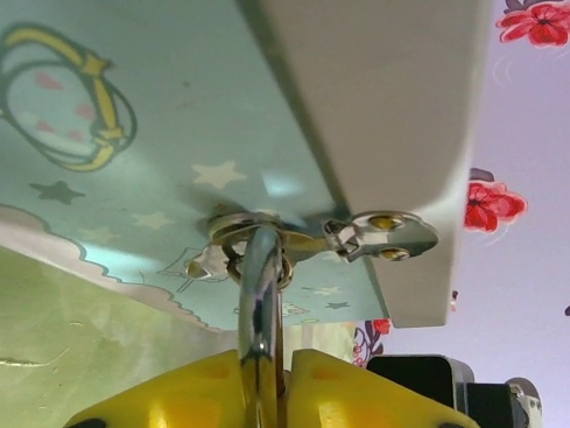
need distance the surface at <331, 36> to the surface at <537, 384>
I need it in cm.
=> Straight line: 63.8 centimetres.
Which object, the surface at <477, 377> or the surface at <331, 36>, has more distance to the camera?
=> the surface at <477, 377>
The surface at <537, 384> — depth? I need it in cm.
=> That's 56.4 centimetres.
